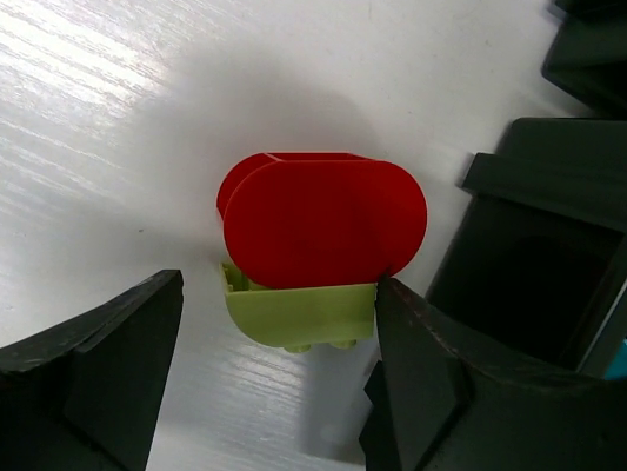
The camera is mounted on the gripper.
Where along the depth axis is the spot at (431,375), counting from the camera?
~9 cm
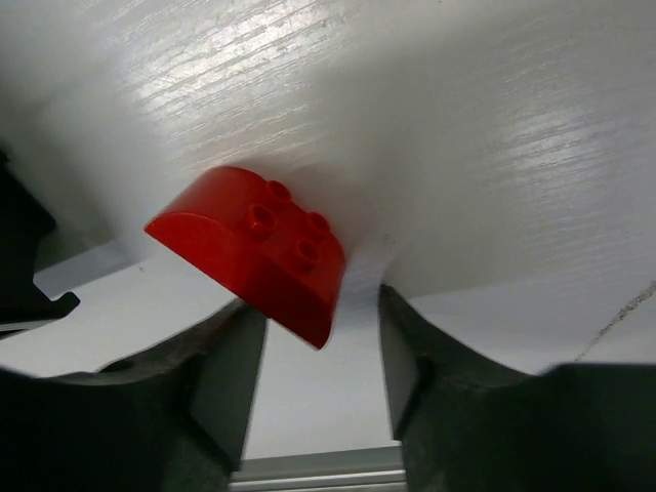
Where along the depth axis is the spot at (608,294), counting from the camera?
~13 cm
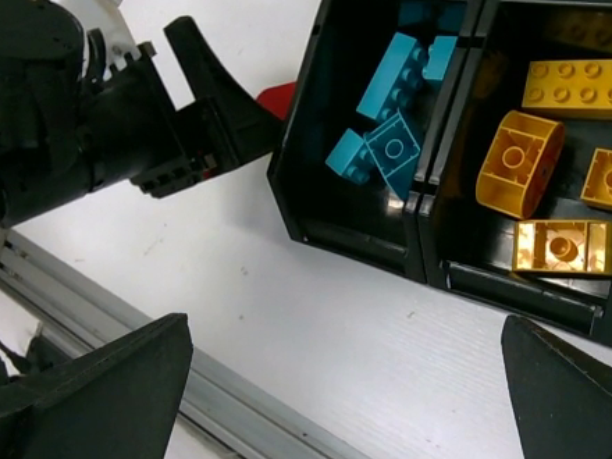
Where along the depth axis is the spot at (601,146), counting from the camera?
~33 cm
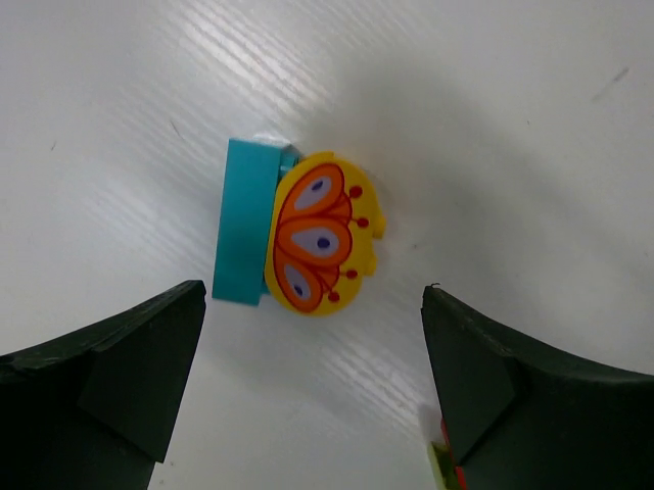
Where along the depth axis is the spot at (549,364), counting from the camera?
~7 cm
